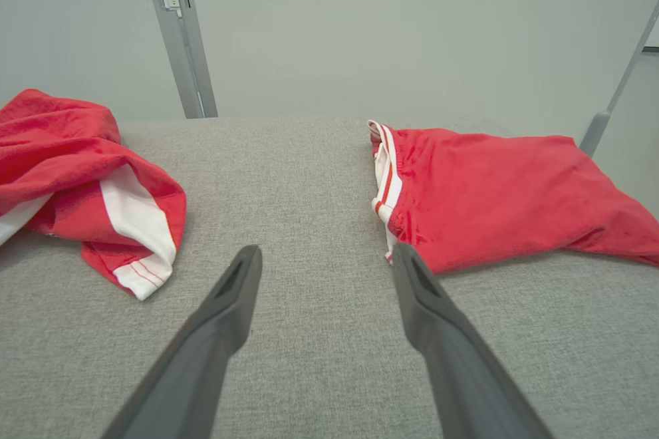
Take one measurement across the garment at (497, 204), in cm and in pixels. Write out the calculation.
True span ≈ 20.5 cm
Opposite edges: (377, 194), (653, 217)
Span in pixels = √((653 - 377)² + (217 - 194)²) = 277 px
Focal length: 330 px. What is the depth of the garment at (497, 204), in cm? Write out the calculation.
Distance = focal length × true span / span in pixels = 330 × 20.5 / 277 = 24.4 cm
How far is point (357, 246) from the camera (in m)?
0.231
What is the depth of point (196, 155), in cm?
32.5
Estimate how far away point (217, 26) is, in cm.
56.6
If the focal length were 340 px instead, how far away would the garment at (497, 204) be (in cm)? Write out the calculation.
Distance = focal length × true span / span in pixels = 340 × 20.5 / 277 = 25.2 cm
